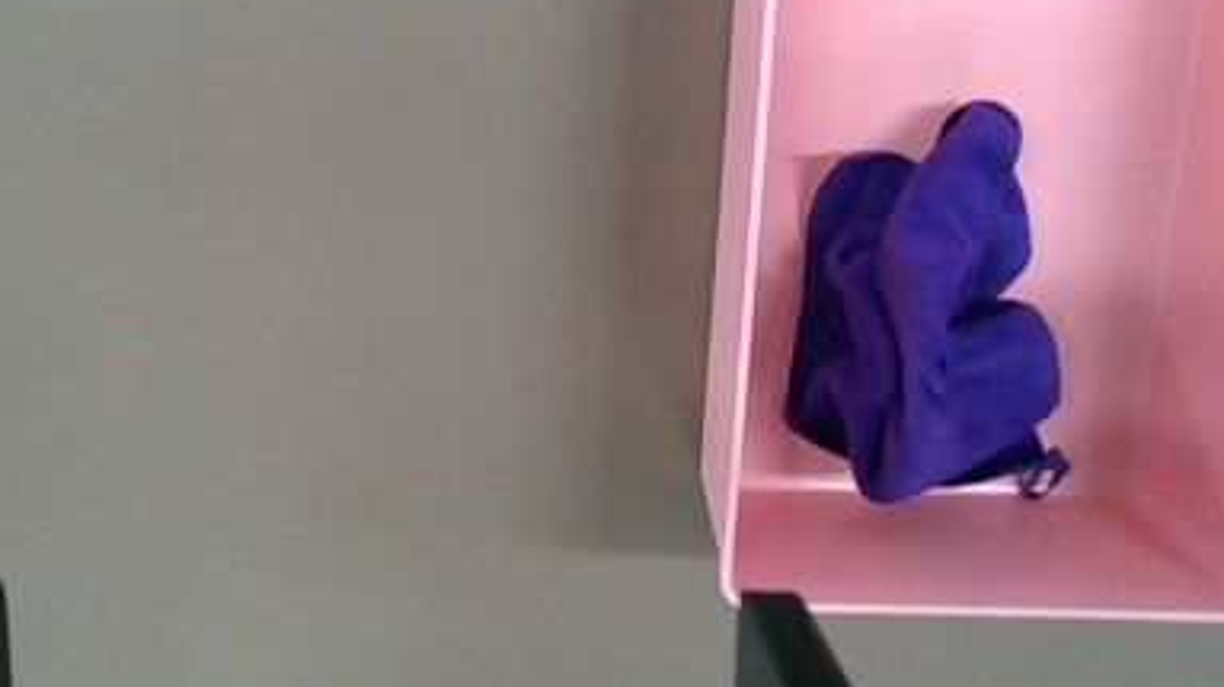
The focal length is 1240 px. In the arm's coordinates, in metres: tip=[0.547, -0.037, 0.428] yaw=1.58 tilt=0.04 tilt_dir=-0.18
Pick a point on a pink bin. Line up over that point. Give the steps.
Pink bin: at (733, 228)
Spot straight below the gripper: (443, 149)
Error right in the picture ≈ 0.130 m
Error up in the picture ≈ -0.031 m
Picture right, in the arm's axes = (cos(yaw), sin(yaw)) = (cos(1.58), sin(1.58)) = (-0.009, 1.000)
Picture up, in the arm's axes = (-sin(yaw), cos(yaw)) = (-1.000, -0.009)
Move = error right × picture right + error up × picture up = 0.130 × (-0.009, 1.000) + (-0.031) × (-1.000, -0.009) = (0.030, 0.130) m
Goal = tip + move = (0.547, -0.037) + (0.030, 0.130) = (0.577, 0.093) m
Length of the move = √(0.030² + 0.130²) = 0.133 m
Lined up already (within 0.02 m)? 0.133 ≥ 0.02, so no
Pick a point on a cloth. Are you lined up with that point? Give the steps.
Cloth: at (921, 321)
Spot straight below the gripper: (443, 149)
Error right in the picture ≈ 0.207 m
Error up in the picture ≈ -0.069 m
Picture right, in the arm's axes = (cos(yaw), sin(yaw)) = (cos(1.58), sin(1.58)) = (-0.009, 1.000)
Picture up, in the arm's axes = (-sin(yaw), cos(yaw)) = (-1.000, -0.009)
Move = error right × picture right + error up × picture up = 0.207 × (-0.009, 1.000) + (-0.069) × (-1.000, -0.009) = (0.067, 0.208) m
Goal = tip + move = (0.547, -0.037) + (0.067, 0.208) = (0.614, 0.171) m
Length of the move = √(0.067² + 0.208²) = 0.219 m
Lined up (within 0.02 m)? 0.219 ≥ 0.02, so no
